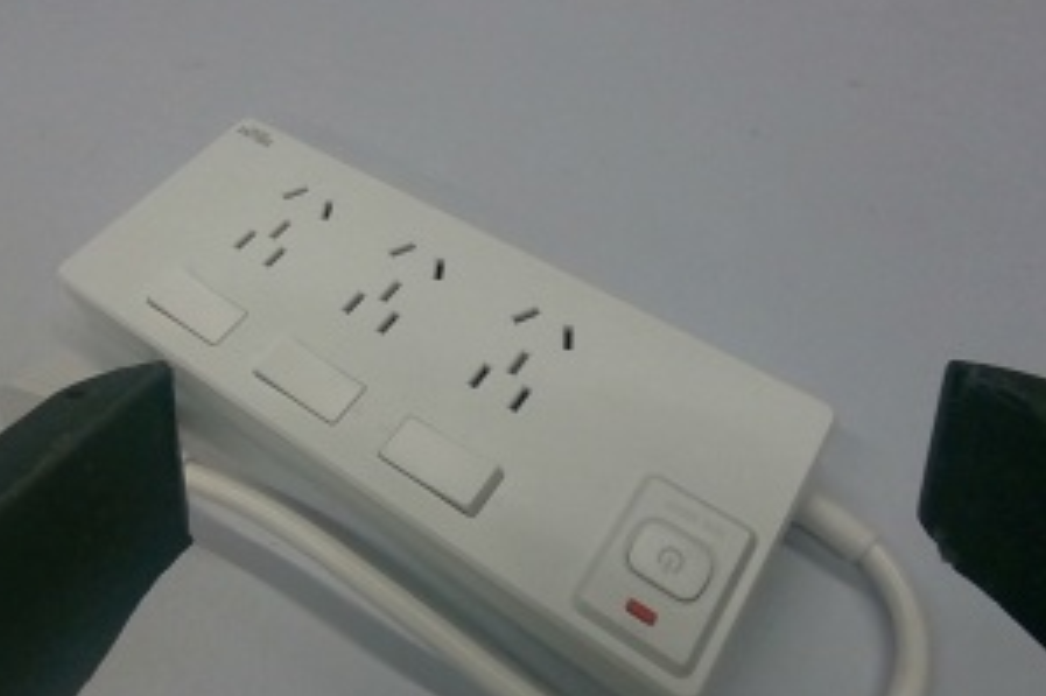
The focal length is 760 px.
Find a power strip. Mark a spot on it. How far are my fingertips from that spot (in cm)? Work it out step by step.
Where the fingertips would meet: at (538, 382), depth ≈ 11.2 cm
Power strip: at (564, 459), depth ≈ 18.8 cm
Ahead = object depth - fingertip depth = 18.8 - 11.2 = 7.6 cm
Right of the fingertips ≈ 1.3 cm
Down from the fingertips ≈ 2.4 cm
Distance = sqrt(ahead^2 + right^2 + down^2) = sqrt(7.6^2 + 1.3^2 + 2.4^2) = 8.1 cm
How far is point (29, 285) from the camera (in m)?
0.258
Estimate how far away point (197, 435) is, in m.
0.224
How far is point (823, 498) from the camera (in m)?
0.192
